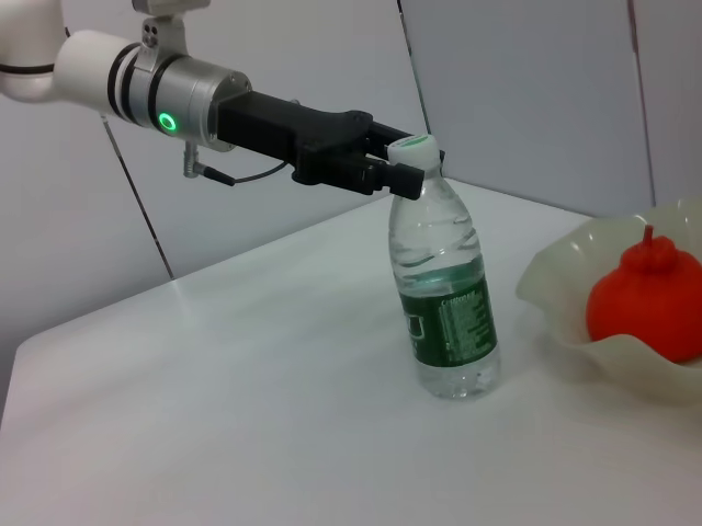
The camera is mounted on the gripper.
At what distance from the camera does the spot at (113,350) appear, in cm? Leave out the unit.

69.5

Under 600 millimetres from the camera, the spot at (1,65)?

Yes.

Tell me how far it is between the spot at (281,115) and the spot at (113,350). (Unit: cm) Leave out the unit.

38.9

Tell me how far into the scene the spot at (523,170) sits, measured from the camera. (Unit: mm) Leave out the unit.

754

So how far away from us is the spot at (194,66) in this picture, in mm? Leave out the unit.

435

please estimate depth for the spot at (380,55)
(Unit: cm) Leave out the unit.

87.6

